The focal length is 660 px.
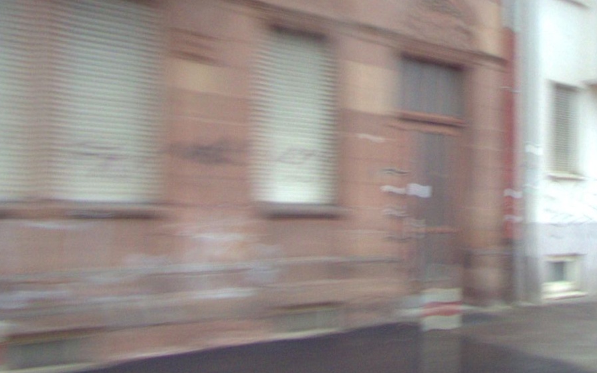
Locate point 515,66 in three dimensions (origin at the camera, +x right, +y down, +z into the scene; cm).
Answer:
(318, -170, 946)

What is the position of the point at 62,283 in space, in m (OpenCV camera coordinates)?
(-2.01, 0.81, 6.03)

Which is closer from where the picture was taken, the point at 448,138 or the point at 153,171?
the point at 153,171

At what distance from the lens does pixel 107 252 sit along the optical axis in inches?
250

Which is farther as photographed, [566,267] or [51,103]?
[566,267]

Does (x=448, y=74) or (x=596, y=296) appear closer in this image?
(x=448, y=74)

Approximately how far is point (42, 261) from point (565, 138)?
7961 millimetres

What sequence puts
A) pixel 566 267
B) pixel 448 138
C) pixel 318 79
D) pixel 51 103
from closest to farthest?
pixel 51 103
pixel 318 79
pixel 448 138
pixel 566 267

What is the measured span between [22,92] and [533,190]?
6769 millimetres

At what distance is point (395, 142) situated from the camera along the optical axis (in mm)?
8652

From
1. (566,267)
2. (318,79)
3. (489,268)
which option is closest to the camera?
(318,79)

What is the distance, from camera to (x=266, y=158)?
7.52m

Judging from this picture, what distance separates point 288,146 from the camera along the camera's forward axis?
7675 mm

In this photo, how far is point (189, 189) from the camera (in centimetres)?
671

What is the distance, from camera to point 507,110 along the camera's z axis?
30.7 feet

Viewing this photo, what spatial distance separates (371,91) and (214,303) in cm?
307

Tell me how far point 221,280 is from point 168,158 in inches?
49.7

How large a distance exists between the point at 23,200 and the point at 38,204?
0.20 metres

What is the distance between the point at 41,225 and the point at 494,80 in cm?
618

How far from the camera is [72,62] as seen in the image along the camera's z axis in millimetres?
6426

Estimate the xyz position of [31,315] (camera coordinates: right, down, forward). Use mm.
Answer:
(-2161, 1025, 5760)

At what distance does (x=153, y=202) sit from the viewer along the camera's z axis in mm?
6698

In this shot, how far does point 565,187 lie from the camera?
1015 cm
